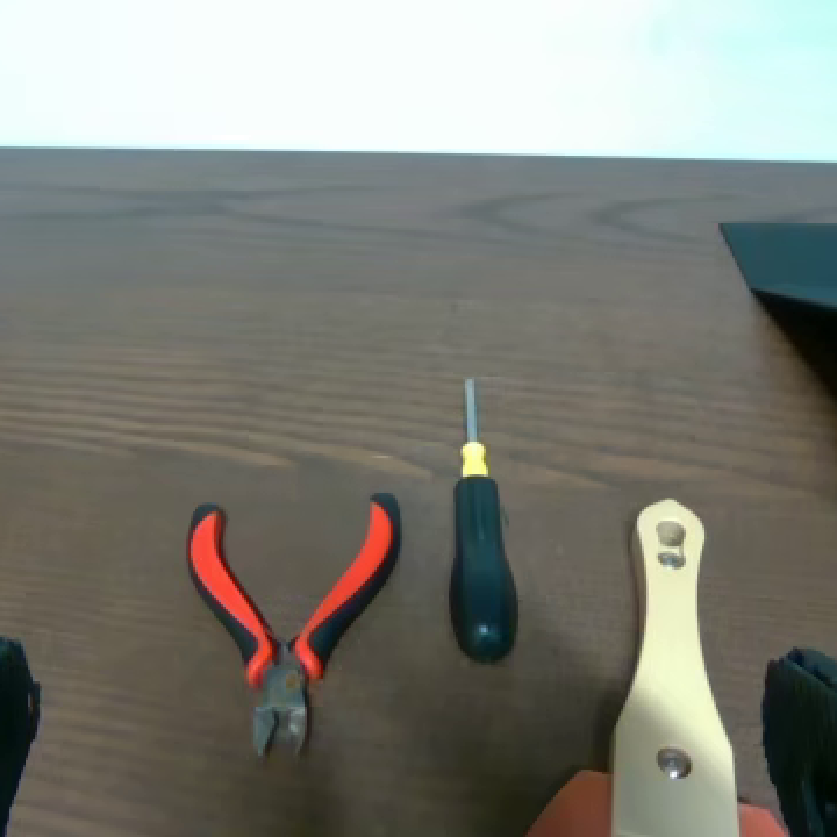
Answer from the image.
What about the screwdriver, within 8 cm of the jaw tips?
Nope.

To center the gripper on the pliers, go left or right?
left

left or right of the gripper, the red-and-black tool handle at (368, 570)?
left

